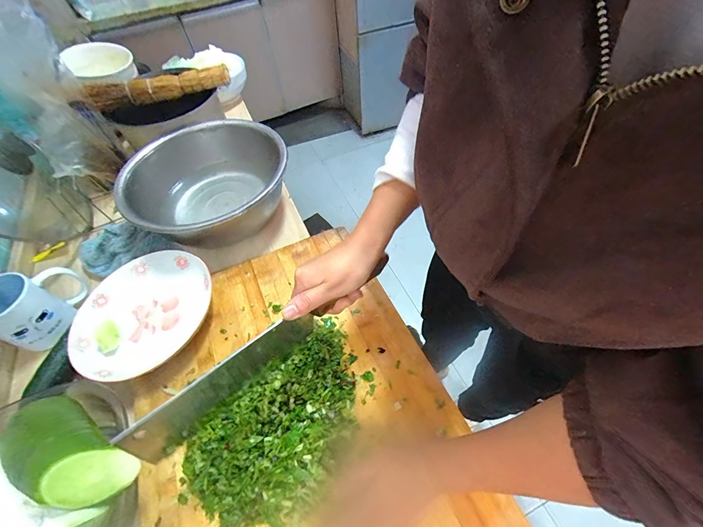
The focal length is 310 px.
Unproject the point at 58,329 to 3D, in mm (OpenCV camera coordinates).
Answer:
(-432, 98, 460)

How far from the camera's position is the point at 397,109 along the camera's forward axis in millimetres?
1936

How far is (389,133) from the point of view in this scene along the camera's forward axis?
192.0 centimetres

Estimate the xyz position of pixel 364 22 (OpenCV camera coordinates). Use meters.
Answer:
(0.060, -1.147, 1.483)

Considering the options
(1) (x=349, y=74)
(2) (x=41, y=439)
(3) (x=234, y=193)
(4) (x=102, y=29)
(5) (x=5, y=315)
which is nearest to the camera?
(2) (x=41, y=439)

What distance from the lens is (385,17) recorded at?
152.6cm

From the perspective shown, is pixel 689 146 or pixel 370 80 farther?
pixel 370 80

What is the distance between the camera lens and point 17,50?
542mm

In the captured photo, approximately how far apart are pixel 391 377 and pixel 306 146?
5.435 ft

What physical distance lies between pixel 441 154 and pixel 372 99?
5.901 feet

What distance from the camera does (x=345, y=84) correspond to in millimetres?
1913

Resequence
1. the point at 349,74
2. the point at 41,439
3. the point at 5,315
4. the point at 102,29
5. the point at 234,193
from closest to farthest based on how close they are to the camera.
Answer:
the point at 41,439
the point at 5,315
the point at 234,193
the point at 102,29
the point at 349,74

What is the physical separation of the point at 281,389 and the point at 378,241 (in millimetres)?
220

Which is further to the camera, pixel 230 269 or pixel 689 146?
pixel 230 269

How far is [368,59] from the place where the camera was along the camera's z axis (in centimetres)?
163.8

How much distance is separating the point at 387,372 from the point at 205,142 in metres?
0.55

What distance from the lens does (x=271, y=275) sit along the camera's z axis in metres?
0.49

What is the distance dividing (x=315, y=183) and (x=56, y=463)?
1525 mm

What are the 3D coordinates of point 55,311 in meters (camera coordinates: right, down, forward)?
(-0.432, 0.071, 0.455)

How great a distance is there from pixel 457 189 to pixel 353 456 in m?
0.30

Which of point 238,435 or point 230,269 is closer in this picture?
point 238,435

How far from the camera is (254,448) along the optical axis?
1.101 ft

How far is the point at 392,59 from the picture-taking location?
1.75 metres
